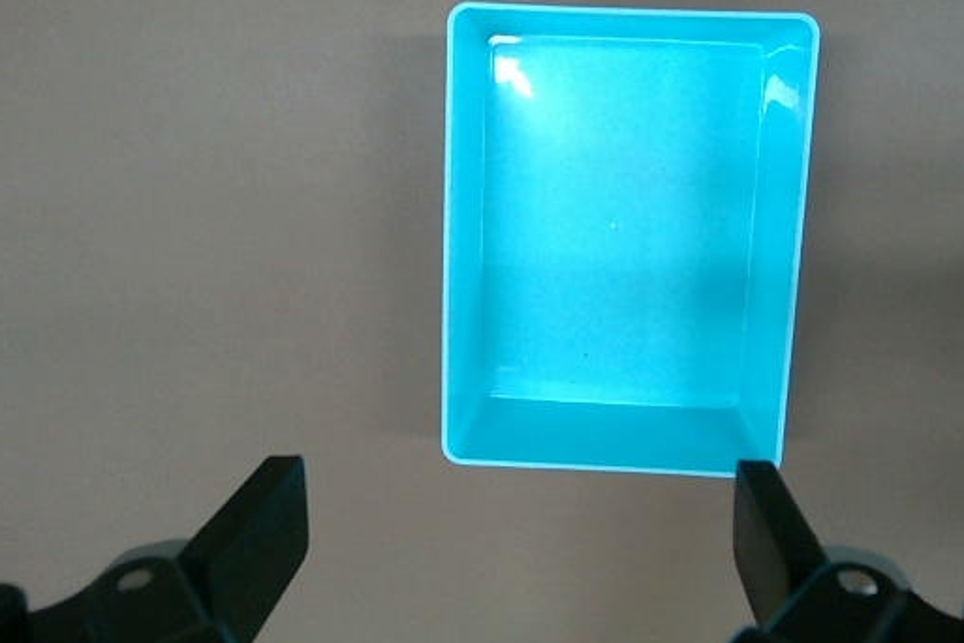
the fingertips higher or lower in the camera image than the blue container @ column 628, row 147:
lower
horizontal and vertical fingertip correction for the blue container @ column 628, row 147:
right 2 inches / up 3 inches
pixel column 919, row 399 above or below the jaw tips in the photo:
above
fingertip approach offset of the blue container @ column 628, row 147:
17 inches
